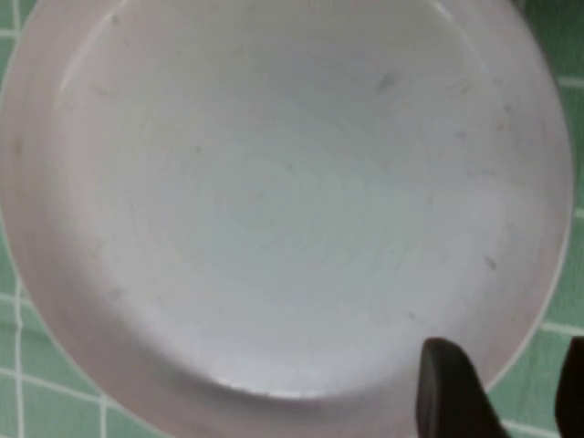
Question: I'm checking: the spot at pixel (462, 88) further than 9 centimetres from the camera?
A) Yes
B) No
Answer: A

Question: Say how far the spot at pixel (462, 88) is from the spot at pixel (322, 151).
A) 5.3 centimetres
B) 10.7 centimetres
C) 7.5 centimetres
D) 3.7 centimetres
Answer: A

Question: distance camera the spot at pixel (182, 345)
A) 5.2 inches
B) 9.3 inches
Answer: B

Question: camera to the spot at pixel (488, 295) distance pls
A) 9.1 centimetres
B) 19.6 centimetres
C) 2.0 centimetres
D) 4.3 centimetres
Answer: B

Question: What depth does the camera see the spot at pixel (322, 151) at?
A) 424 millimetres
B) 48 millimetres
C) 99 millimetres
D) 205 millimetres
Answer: D

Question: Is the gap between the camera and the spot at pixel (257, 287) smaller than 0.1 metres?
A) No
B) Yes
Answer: A

